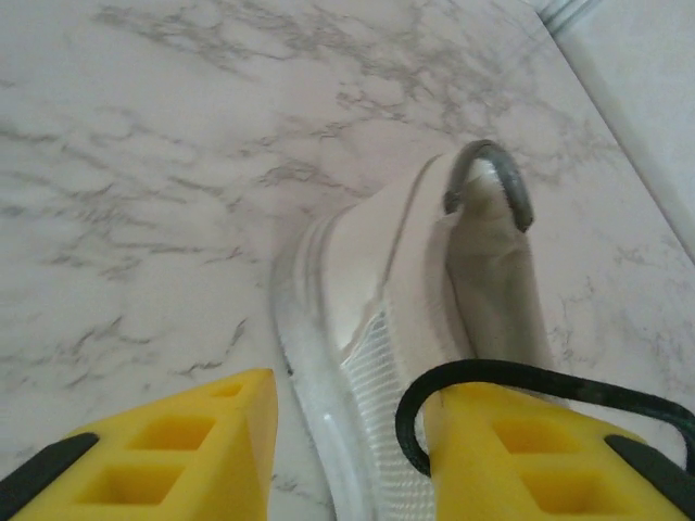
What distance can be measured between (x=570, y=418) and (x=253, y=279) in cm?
11.7

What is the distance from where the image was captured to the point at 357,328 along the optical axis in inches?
4.72

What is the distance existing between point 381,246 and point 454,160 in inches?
1.22

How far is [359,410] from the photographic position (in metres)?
0.120

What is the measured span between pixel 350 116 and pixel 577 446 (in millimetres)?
205

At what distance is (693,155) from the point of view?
50.9cm

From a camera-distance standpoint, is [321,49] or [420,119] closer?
[321,49]

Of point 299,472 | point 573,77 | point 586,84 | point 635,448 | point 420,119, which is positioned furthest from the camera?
point 586,84

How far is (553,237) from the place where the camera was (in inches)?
12.25

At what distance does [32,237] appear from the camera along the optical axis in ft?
0.407

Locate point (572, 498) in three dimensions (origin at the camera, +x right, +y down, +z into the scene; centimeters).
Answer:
(3.2, 3.4, 6.0)

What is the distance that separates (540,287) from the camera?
271 mm

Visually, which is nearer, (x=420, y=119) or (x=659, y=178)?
(x=420, y=119)

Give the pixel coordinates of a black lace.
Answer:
[510, 375]

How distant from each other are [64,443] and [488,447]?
0.062 meters

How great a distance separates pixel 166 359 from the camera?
0.428ft

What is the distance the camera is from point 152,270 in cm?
14.0

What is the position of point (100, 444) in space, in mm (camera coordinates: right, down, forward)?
(-36, 27, 62)
